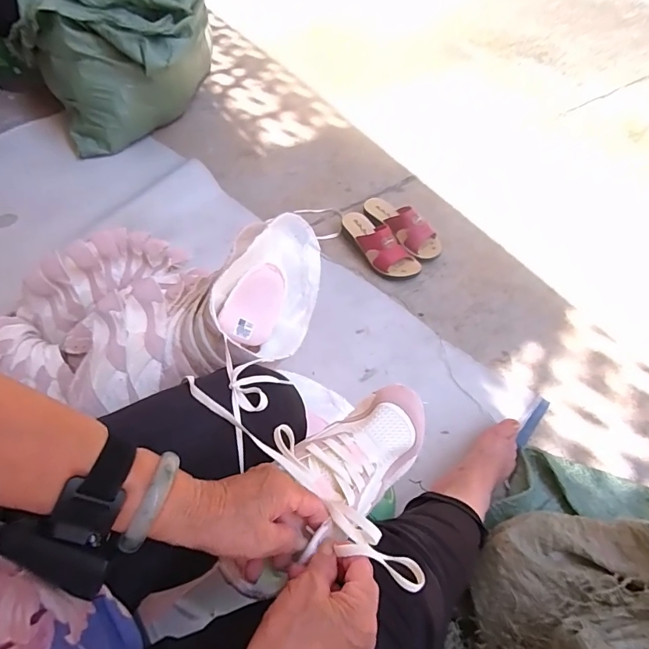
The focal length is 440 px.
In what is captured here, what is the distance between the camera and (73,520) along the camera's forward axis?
0.272 meters

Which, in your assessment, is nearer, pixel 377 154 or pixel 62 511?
pixel 62 511

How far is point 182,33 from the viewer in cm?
104.2

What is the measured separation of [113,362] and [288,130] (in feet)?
3.262

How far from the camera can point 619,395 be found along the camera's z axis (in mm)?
825

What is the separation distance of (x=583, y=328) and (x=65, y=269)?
99.9 cm

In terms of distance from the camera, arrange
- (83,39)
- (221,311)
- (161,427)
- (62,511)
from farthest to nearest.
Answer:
(83,39) > (221,311) > (161,427) > (62,511)

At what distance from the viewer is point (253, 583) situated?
345 millimetres

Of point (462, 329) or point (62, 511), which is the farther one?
point (462, 329)

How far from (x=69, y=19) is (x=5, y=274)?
0.593m

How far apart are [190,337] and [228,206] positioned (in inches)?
26.16

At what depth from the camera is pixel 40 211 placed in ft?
3.571

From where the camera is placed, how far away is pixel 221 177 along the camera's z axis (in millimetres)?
1171

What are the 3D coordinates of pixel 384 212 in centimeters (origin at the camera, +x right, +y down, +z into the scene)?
(14.4, -27.1, 105.4)

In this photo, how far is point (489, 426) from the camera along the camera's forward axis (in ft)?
2.489

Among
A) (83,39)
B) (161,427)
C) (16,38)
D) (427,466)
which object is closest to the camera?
(161,427)

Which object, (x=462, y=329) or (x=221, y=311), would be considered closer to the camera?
(x=221, y=311)

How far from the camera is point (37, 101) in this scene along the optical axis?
1.377m

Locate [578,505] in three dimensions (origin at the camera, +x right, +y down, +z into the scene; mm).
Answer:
(404, 287, 694)

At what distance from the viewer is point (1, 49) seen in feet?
4.085

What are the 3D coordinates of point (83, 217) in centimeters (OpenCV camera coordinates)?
(-60.4, -26.9, 109.3)

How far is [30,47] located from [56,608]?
4.392 feet

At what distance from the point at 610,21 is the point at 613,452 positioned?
5.979ft
